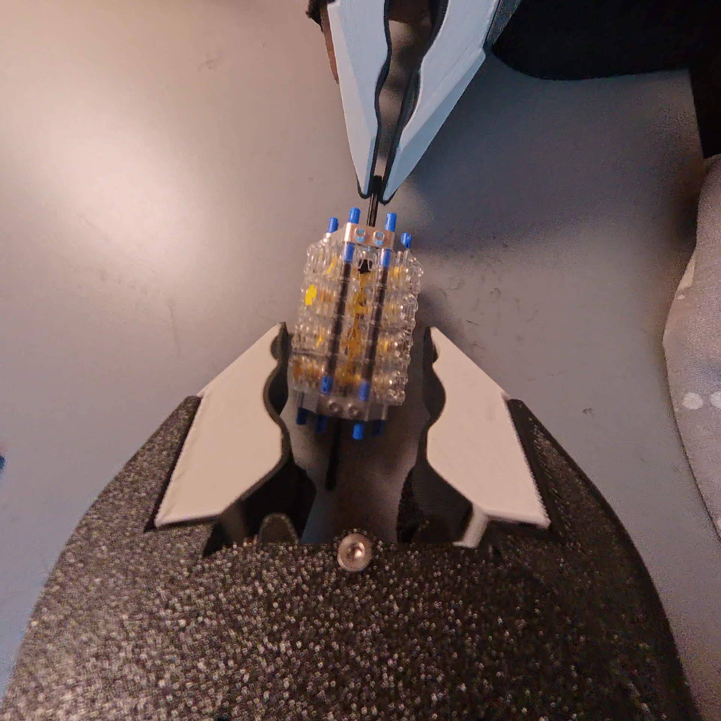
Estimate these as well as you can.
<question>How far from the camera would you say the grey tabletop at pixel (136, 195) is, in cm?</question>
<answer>16.2 centimetres from the camera.</answer>
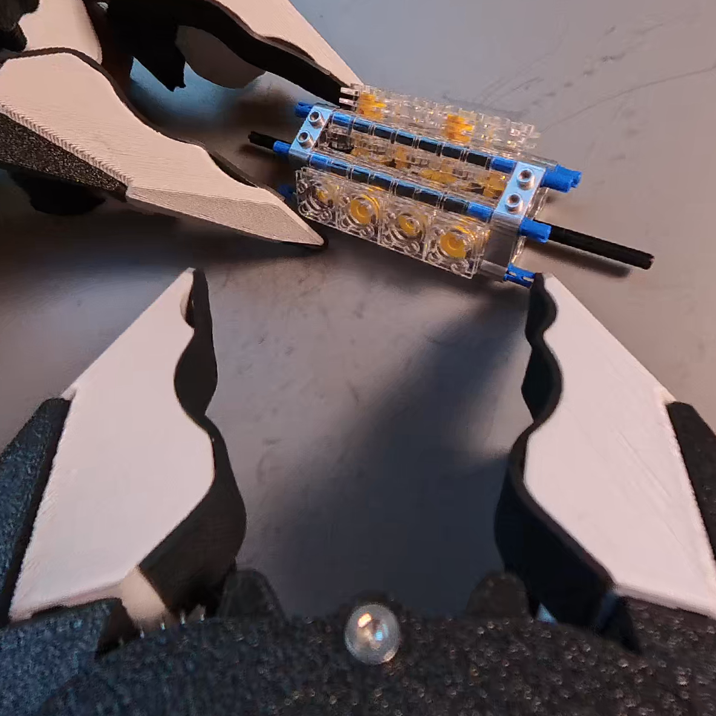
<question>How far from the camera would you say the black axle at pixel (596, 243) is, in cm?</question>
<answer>14.0 centimetres from the camera.</answer>
